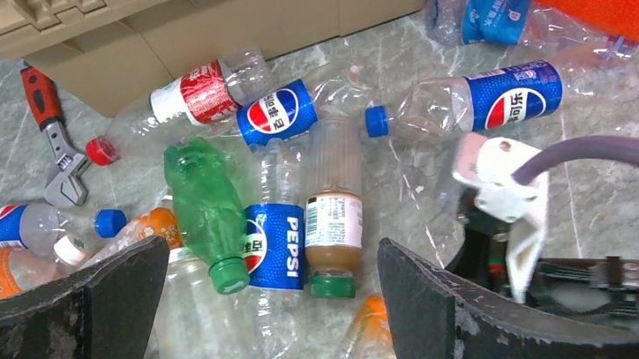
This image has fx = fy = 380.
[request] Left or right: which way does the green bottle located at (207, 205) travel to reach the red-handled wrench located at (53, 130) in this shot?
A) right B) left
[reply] B
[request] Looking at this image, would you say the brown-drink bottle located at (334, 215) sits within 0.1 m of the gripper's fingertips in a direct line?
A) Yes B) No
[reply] B
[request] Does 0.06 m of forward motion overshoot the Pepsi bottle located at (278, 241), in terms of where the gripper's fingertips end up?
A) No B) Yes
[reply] A
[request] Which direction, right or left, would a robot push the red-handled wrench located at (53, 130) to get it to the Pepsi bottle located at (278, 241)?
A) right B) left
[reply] A
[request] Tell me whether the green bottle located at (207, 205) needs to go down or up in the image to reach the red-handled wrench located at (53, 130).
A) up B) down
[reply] A
